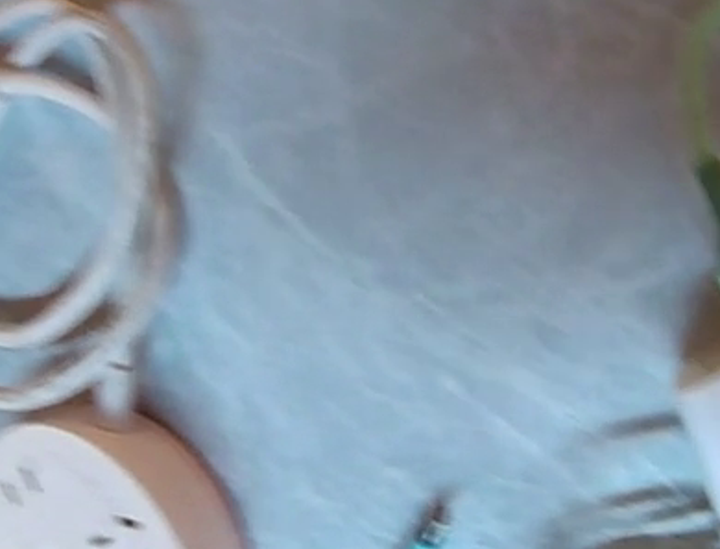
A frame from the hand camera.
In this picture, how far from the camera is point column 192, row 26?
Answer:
Around 8.3 inches.
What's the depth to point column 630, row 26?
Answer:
Roughly 6.5 inches from the viewpoint.
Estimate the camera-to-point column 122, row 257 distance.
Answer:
It's roughly 8.9 inches from the lens.
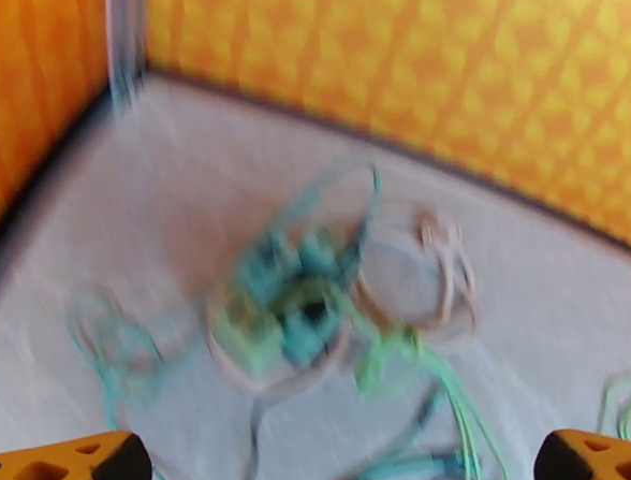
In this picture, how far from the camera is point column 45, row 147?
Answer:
Around 14.8 inches.
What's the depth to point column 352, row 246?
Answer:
Roughly 15.2 inches from the viewpoint.
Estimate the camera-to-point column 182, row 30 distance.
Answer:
It's roughly 17.0 inches from the lens.
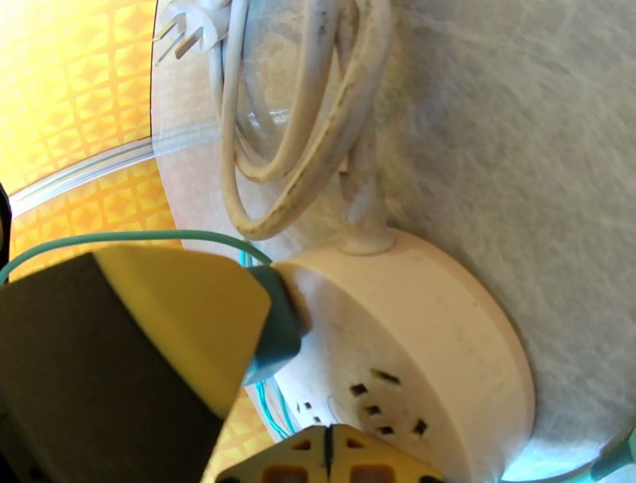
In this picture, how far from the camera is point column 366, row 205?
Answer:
Around 2.8 inches.
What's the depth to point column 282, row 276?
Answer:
Roughly 3.3 inches from the viewpoint.
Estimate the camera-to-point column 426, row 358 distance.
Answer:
It's roughly 2.2 inches from the lens.
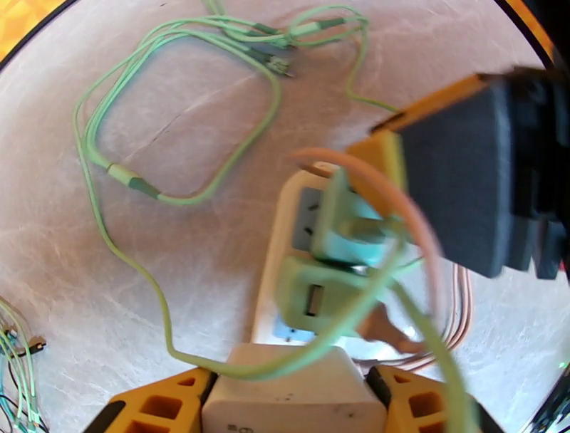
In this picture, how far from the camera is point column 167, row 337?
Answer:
Around 6.8 inches.
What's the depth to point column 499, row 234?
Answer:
Roughly 2.8 inches from the viewpoint.
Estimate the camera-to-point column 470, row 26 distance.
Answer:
It's roughly 8.9 inches from the lens.
